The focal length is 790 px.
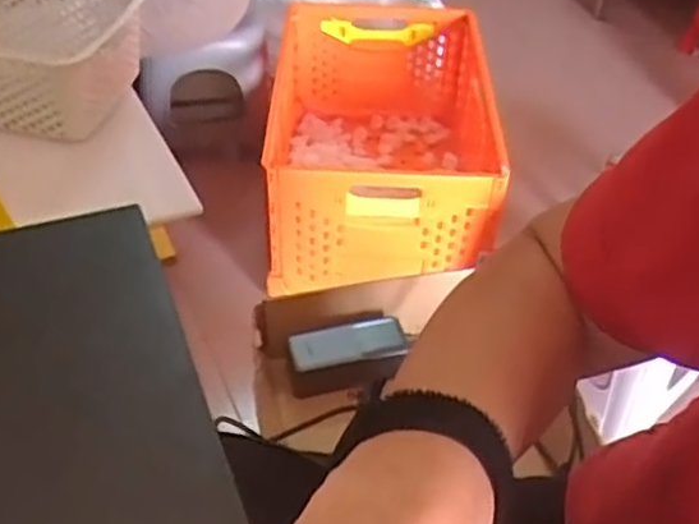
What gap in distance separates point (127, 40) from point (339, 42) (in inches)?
36.41

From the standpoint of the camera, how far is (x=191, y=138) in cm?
173.8

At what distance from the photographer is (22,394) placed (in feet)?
1.617

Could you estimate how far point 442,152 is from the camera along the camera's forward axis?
187.4 centimetres

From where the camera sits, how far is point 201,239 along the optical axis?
149.2 centimetres

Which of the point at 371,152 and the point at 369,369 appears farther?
the point at 371,152

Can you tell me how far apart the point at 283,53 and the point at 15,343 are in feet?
4.641

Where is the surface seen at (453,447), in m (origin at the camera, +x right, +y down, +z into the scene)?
(0.032, 0.058, 0.245)

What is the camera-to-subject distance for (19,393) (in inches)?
19.39

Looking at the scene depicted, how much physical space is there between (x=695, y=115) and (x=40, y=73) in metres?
0.780

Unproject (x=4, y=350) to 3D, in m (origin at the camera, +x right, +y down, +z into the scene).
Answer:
(-0.211, 0.054, 0.485)

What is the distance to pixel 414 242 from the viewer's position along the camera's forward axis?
1.375m

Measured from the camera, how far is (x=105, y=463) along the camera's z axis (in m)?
0.505

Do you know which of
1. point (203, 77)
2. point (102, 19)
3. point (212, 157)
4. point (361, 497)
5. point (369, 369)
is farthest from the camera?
point (212, 157)

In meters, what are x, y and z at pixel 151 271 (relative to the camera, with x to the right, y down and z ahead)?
(-0.119, 0.006, 0.474)

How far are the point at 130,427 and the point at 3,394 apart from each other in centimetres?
8.0

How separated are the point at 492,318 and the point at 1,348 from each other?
32.1 cm

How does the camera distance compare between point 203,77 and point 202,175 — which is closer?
point 203,77

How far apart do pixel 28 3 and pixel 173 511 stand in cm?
76.5

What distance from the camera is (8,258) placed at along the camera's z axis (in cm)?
46.9

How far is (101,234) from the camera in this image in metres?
0.464

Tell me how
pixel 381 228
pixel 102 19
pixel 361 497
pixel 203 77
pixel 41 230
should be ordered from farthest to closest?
pixel 203 77, pixel 381 228, pixel 102 19, pixel 41 230, pixel 361 497

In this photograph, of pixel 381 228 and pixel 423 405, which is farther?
pixel 381 228
